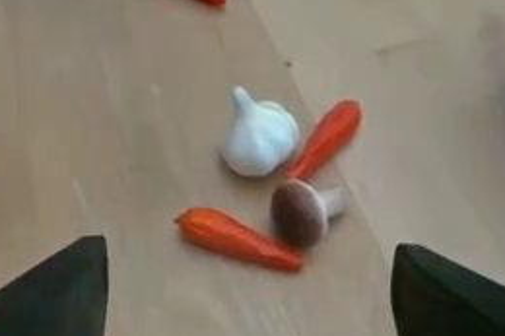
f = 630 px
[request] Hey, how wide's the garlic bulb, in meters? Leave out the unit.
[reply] 0.032
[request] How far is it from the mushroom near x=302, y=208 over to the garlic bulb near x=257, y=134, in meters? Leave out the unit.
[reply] 0.040
